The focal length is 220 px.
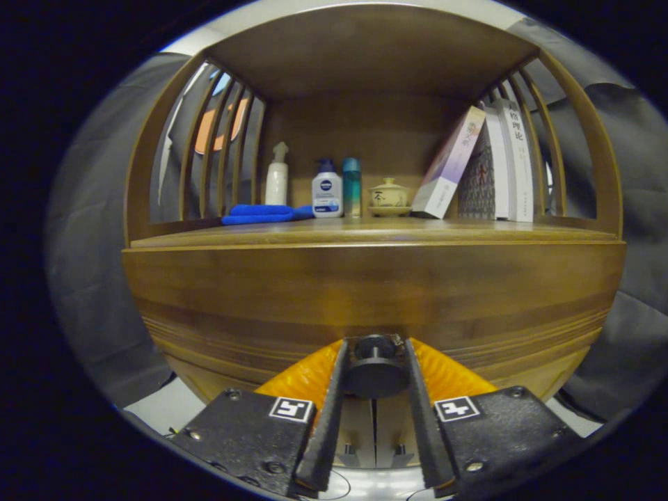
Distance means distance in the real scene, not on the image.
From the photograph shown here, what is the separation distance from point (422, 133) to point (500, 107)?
255mm

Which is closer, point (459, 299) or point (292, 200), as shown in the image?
point (459, 299)

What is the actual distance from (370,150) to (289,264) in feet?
1.658

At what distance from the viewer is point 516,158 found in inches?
10.30

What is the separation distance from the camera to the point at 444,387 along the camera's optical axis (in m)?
0.071

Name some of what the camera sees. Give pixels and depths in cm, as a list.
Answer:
- dark drawer knob (375, 369): 9.8 cm

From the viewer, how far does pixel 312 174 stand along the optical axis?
0.556 metres

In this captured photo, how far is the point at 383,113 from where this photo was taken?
0.492 meters

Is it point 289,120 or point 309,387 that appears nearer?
point 309,387

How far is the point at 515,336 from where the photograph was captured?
0.127 m

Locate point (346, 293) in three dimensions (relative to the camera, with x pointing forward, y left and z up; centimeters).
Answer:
(13.7, -0.7, -3.1)

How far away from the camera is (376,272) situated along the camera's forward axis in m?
0.131

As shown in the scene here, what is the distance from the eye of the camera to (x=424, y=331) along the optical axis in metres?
0.135

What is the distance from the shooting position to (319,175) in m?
0.482

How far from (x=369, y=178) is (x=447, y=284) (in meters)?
0.474

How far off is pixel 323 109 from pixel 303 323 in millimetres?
621

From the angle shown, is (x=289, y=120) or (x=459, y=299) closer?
(x=459, y=299)

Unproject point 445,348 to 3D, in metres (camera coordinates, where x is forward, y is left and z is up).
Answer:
(0.135, -0.079, -0.085)
